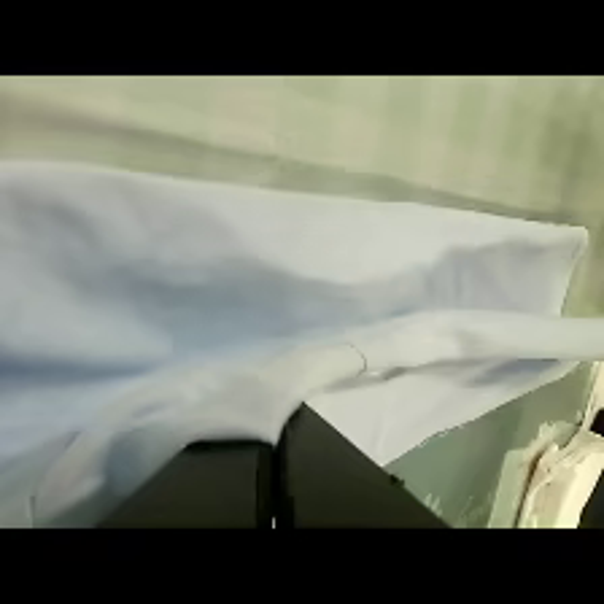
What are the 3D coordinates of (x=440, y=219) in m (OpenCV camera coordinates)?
(0.099, -0.058, 0.403)

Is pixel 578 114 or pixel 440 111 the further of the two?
pixel 578 114

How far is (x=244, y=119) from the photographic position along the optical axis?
26.2 centimetres

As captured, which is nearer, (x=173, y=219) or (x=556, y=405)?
(x=173, y=219)

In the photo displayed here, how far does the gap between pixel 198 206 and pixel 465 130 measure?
0.221m

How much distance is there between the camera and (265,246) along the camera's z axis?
285 mm

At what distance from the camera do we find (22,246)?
0.672 ft

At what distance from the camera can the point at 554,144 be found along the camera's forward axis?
0.512 m

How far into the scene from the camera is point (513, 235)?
1.606 ft

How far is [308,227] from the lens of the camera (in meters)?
0.305

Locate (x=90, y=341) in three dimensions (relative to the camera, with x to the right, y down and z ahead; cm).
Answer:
(-6.7, 1.0, 22.9)

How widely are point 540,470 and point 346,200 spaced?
0.547 meters

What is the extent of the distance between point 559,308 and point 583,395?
260mm

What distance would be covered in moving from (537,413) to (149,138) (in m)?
0.578

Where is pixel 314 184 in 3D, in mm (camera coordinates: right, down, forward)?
(15, -60, 305)

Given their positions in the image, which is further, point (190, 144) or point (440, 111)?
point (440, 111)

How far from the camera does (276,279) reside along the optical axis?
0.972 feet

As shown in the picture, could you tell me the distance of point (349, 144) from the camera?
318mm

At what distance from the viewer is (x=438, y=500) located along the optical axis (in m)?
0.537

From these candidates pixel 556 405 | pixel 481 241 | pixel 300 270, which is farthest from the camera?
pixel 556 405

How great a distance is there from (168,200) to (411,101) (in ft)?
0.565

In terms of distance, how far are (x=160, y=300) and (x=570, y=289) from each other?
493 mm

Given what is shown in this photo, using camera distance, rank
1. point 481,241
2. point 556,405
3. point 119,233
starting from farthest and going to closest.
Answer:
point 556,405 > point 481,241 > point 119,233
